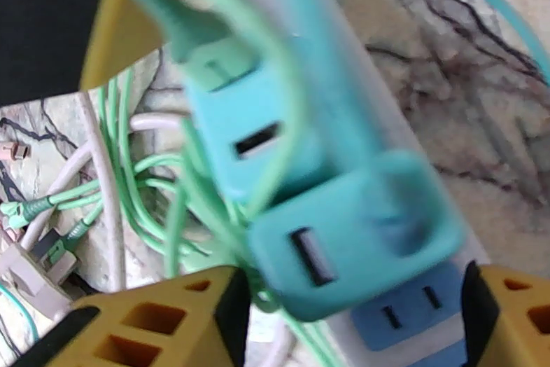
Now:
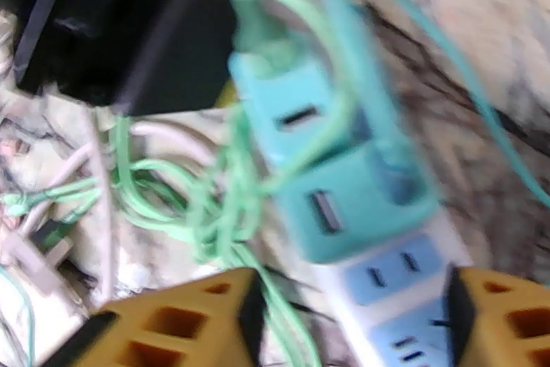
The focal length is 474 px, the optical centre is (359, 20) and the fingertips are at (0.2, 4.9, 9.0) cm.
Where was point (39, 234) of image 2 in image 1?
[40, 247]
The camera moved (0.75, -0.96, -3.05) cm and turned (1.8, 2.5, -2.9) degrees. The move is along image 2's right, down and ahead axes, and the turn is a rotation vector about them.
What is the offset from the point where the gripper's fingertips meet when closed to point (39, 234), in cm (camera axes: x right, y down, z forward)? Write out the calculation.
In image 1: (40, 247)
Lens distortion: small
With the camera's turn undone = (40, 247) rotated by (-1.8, -2.5, 2.9) degrees = (-8, 255)
Parallax in x = -8 − 39 = -47 px
Pixels from centre = -8 − 359 = -367 px
Depth = (focal length × move right − pixels from centre × move ahead) / parallax = (474 × 0.75 − (-367) × (-3.05)) / (-47) = (355.5 − 1119.35) / (-47) = -763.85 / (-47) = 16.3 cm
Right of the camera ≈ -15.2 cm
Down from the camera ≈ 10.1 cm
Offset = (right, down, depth) − fingertips = (-15.2, 10.1, 16.3) − (0.2, 4.9, 9.0) = (-15.4, 5.2, 7.3) cm
Is that point where the fingertips would close? no
